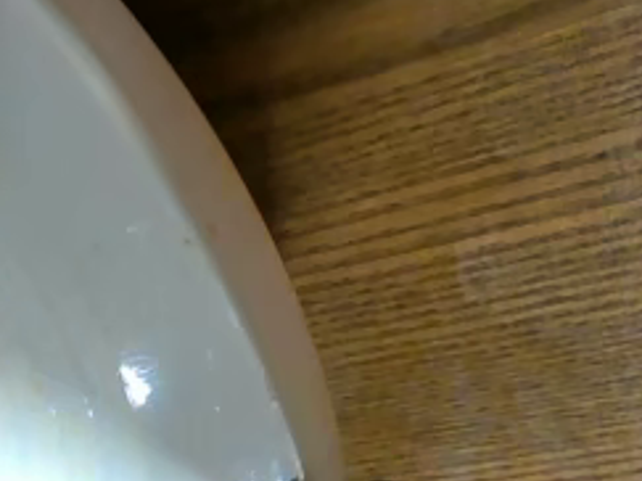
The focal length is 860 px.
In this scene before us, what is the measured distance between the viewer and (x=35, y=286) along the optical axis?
0.387ft

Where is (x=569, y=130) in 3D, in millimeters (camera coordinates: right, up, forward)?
(31, 14, 107)

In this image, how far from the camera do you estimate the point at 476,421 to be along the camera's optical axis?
12.9cm

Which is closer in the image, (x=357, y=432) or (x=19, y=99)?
(x=19, y=99)

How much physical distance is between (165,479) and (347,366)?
0.101 ft

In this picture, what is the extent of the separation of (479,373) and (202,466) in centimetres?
4.1

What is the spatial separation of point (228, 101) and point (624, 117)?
5.2 cm

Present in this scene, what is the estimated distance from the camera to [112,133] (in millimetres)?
108

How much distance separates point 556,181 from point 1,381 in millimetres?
82

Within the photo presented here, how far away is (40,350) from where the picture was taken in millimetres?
121

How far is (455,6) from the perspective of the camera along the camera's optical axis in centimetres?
10.5

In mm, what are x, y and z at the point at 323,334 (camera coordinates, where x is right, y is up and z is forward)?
(0, -14, 129)

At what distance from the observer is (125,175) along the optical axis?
0.110m

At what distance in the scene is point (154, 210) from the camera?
0.364ft

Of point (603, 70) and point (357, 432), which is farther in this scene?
point (357, 432)

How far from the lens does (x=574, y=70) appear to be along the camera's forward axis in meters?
0.104

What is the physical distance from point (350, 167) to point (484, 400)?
0.040 m

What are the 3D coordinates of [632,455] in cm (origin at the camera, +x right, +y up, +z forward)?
(4.5, -3.1, 12.4)

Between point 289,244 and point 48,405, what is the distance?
0.134 feet

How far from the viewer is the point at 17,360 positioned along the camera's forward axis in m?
0.123
